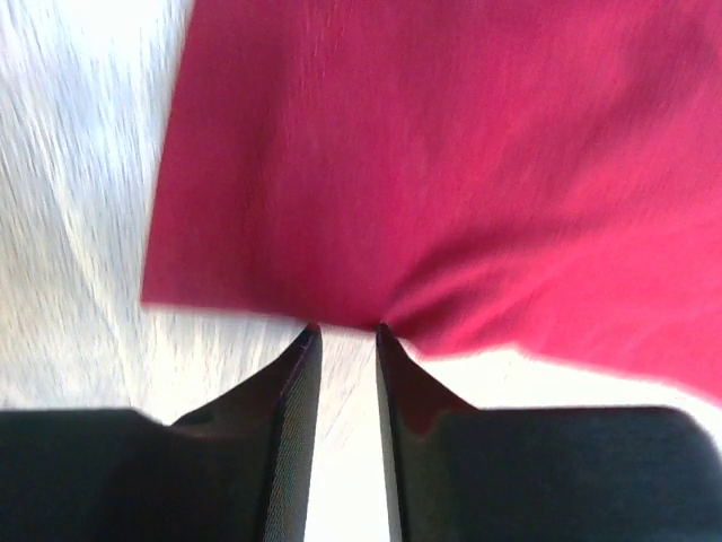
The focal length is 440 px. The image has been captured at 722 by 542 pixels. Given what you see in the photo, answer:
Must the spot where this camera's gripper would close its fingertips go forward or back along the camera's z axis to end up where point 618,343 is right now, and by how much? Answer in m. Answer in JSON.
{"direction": "forward", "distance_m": 0.028}

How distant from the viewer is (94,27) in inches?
3.29

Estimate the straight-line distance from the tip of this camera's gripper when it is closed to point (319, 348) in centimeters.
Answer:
1.0

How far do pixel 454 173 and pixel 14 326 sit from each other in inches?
5.19

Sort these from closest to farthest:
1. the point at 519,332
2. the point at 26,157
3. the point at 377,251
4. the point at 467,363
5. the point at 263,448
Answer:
the point at 263,448 < the point at 26,157 < the point at 377,251 < the point at 519,332 < the point at 467,363

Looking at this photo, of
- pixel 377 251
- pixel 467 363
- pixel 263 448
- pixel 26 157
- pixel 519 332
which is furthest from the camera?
pixel 467 363

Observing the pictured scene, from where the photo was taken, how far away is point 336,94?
99 millimetres

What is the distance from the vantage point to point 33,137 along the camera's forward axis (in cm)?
9.4

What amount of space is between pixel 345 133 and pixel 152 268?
0.065 meters

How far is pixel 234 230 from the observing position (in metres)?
0.117

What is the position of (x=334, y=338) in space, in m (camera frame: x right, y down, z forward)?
(-0.011, 0.023, 0.158)

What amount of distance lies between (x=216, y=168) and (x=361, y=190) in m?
0.036

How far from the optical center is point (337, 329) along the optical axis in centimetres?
15.3

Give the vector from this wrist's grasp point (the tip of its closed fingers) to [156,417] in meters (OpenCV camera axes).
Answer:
(-0.074, 0.035, 0.019)

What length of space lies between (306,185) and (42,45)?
59 mm

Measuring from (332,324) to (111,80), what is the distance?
0.091 meters

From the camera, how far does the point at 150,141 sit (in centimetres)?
10.0

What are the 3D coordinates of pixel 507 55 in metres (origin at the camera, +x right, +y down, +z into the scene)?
(0.032, -0.049, 0.099)

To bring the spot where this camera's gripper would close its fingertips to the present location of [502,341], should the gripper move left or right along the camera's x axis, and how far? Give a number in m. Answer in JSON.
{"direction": "right", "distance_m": 0.057}

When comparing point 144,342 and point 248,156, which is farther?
point 144,342

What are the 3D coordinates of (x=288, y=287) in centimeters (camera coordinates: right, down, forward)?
(-2.3, 0.4, 13.3)

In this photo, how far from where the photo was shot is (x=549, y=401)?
221 millimetres

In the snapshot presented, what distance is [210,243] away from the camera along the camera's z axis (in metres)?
0.119

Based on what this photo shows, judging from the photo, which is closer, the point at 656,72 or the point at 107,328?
the point at 656,72

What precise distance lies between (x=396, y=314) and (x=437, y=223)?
0.037 m

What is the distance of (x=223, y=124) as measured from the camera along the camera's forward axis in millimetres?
99

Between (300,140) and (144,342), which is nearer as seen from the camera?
(300,140)
